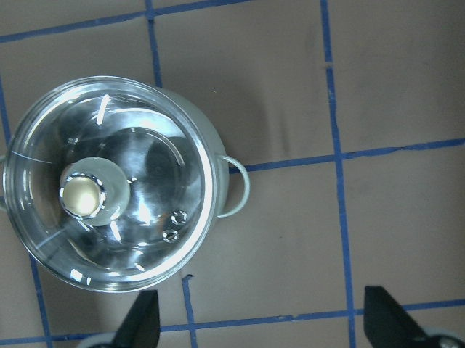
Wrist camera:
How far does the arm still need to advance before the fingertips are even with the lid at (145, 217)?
307 millimetres forward.
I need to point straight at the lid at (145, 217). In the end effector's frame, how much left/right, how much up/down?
It's 136 millimetres to the left and 37 millimetres down in the gripper's frame.
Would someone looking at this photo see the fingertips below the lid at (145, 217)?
Yes.
